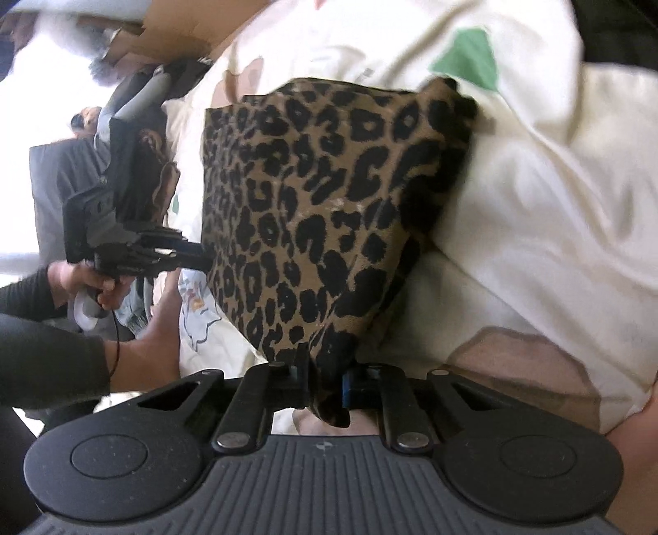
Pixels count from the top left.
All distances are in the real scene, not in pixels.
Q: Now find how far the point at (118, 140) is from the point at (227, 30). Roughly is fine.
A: About 33cm.
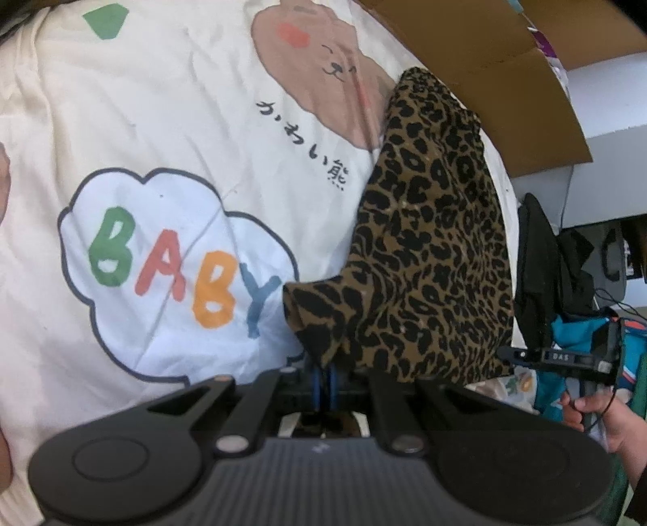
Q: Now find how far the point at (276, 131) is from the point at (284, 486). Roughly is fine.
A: About 18cm.
